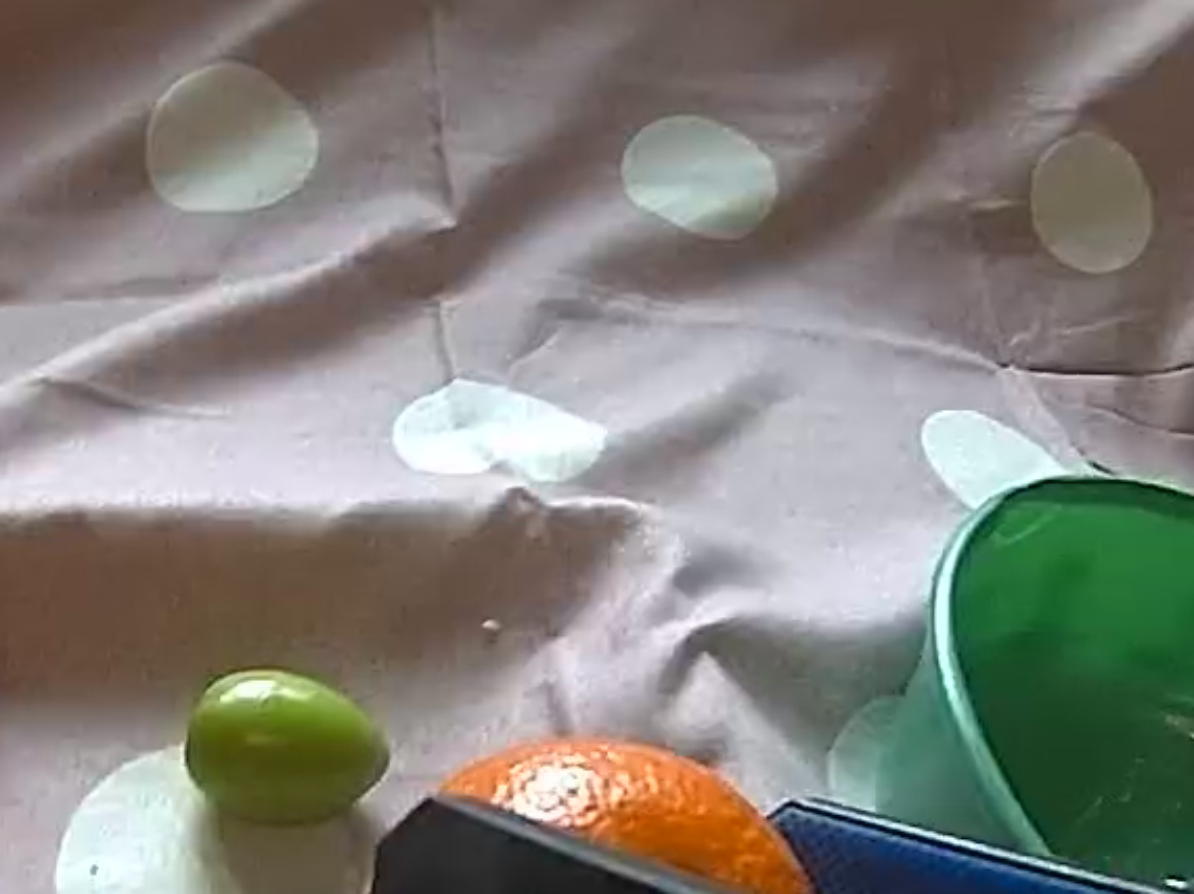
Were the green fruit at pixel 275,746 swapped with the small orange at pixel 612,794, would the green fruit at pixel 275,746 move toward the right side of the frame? yes
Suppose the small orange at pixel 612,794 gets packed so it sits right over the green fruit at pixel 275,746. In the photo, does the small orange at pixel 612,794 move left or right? left
